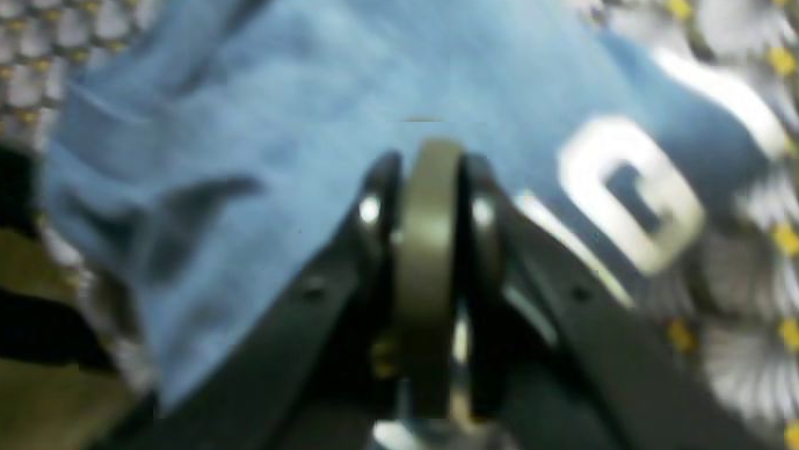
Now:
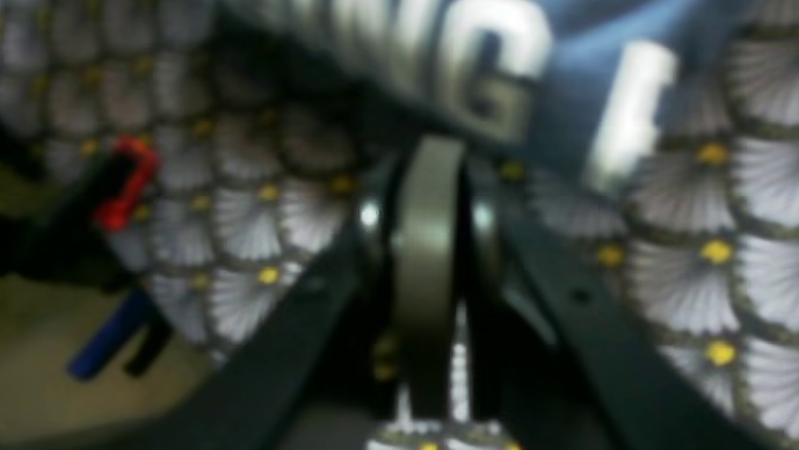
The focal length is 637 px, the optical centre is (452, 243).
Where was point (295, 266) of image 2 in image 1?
out of view
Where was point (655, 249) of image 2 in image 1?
out of view
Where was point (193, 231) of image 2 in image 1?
hidden
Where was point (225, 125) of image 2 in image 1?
hidden
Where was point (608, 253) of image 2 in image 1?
out of view
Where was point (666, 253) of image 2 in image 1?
out of view
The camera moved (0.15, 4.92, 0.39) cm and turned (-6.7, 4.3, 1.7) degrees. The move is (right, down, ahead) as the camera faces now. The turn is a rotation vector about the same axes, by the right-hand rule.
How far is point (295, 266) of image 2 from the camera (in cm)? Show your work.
In image 1: out of view, so can't triangulate
Depth by eye ≈ 20.9 cm
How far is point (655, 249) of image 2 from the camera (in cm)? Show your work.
In image 1: out of view, so can't triangulate
Depth by eye ≈ 17.6 cm
